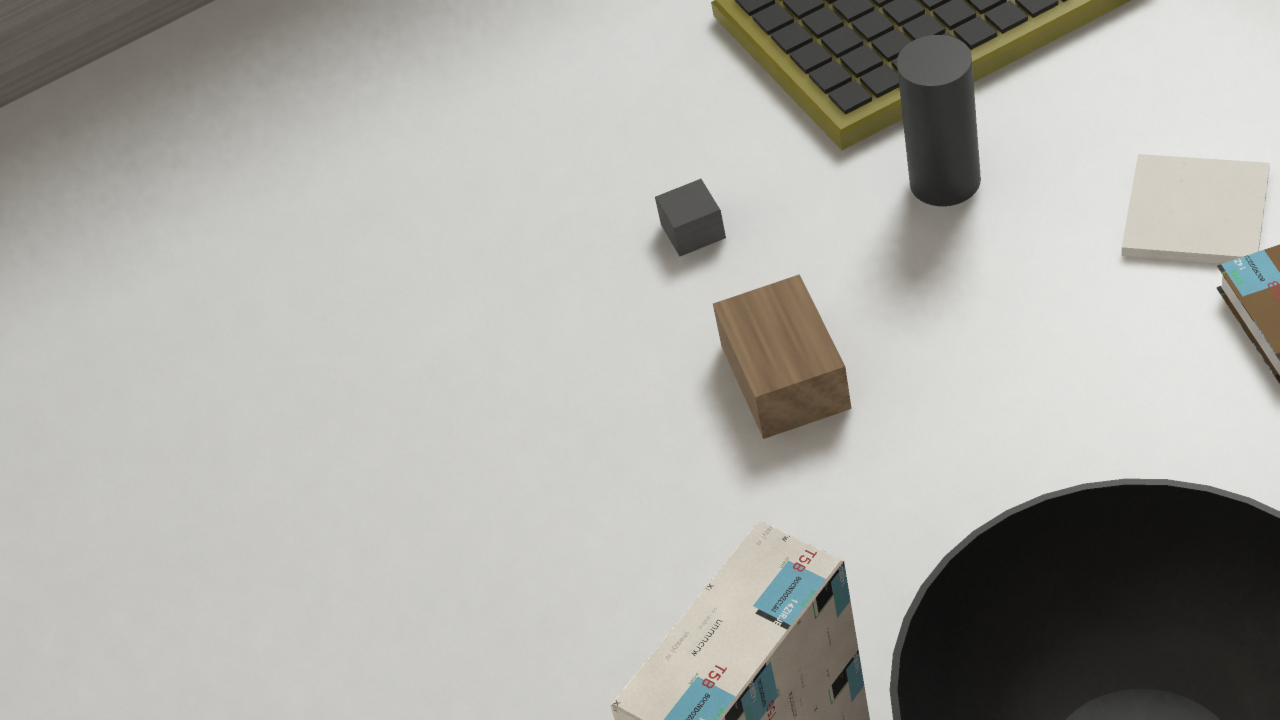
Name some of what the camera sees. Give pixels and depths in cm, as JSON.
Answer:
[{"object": "block", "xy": [690, 217], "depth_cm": 117.1}, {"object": "cylinder", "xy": [939, 119], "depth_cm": 113.2}]

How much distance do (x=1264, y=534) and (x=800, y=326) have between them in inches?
9.63

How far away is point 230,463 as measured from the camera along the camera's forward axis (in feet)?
3.747

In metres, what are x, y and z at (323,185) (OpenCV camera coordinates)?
(-0.166, -0.091, 1.258)

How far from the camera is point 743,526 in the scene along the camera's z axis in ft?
3.508

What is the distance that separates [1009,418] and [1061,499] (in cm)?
12.3

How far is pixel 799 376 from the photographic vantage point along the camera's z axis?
108.1cm

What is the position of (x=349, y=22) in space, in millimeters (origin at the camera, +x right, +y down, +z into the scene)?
(-162, -189, 1341)

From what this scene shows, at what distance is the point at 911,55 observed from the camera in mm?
1132

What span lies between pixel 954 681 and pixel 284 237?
17.98 inches

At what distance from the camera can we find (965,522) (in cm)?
105.1

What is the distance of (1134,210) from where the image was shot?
114.7cm

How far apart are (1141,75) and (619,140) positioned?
26.8cm

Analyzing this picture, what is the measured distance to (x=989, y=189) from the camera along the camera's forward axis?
3.869 ft

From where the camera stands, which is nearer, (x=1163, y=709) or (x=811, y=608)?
(x=811, y=608)

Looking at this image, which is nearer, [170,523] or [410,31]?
[170,523]

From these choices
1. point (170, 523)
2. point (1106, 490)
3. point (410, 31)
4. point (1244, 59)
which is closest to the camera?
point (1106, 490)

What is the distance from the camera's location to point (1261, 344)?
3.561 ft
